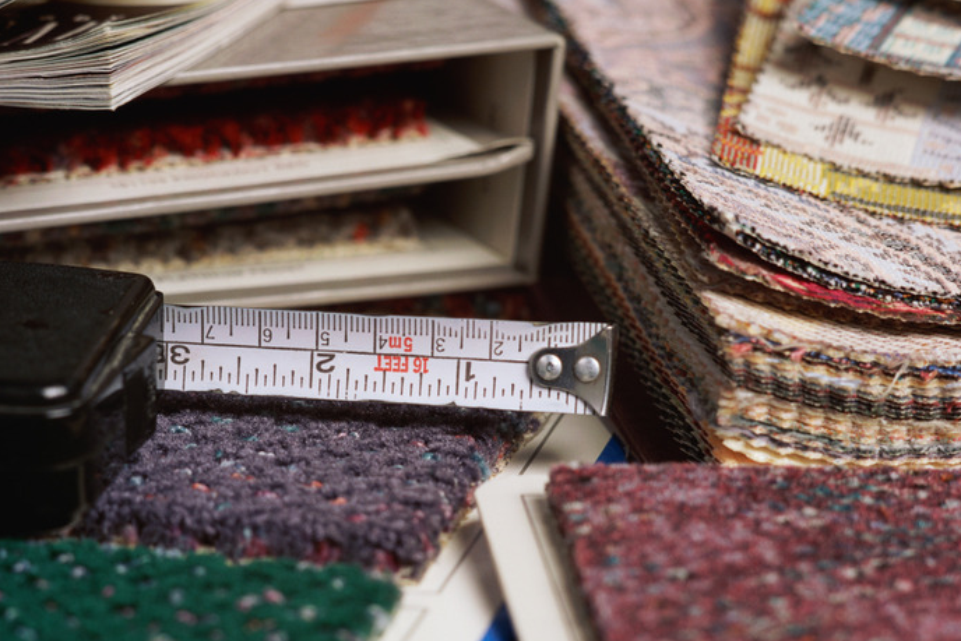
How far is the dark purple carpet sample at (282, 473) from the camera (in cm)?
46.9
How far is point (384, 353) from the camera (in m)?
0.48
